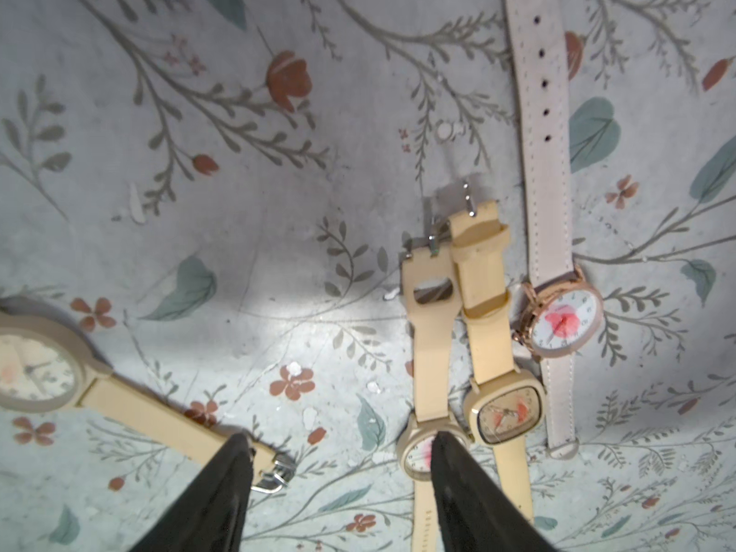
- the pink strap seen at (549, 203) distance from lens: 111 millimeters
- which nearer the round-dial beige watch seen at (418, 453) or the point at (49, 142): the point at (49, 142)
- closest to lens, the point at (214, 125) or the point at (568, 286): the point at (214, 125)
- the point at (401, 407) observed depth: 139 millimeters
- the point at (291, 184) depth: 93 millimeters
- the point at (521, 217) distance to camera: 113 millimeters
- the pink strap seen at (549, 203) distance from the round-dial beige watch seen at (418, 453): 114 millimeters
